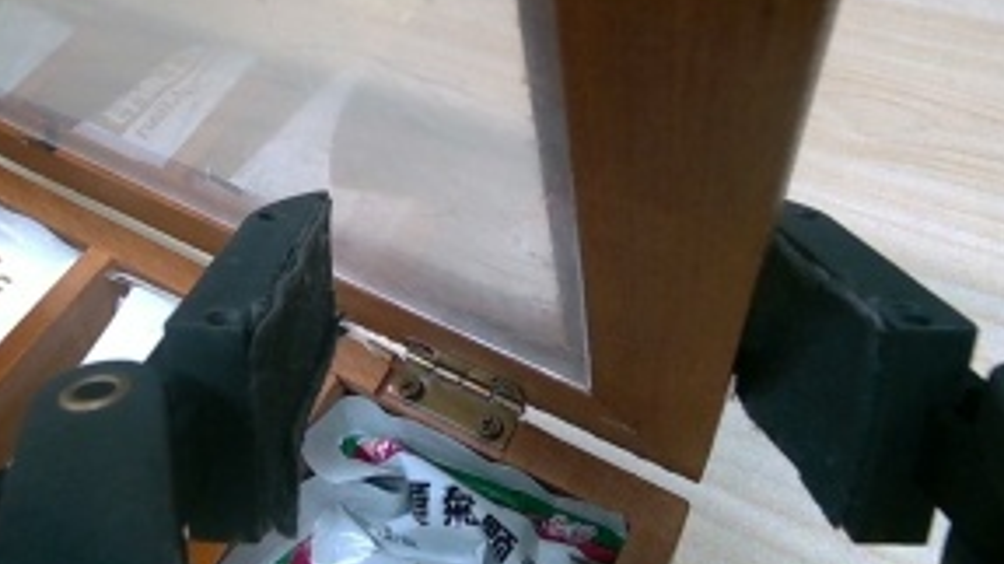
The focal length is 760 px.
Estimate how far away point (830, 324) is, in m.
0.072
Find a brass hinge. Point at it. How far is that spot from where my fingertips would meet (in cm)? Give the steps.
Where the fingertips would meet: at (520, 240), depth ≈ 11.2 cm
Brass hinge: at (460, 397), depth ≈ 13.3 cm
Forward = object depth − fingertip depth = 13.3 − 11.2 = 2.1 cm
Right of the fingertips ≈ -0.9 cm
Down from the fingertips ≈ 2.9 cm
Straight-line distance = √(forward² + right² + down²) = √(2.1² + (-0.9)² + 2.9²) = 3.7 cm
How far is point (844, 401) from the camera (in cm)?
7.0
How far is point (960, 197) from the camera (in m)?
0.201
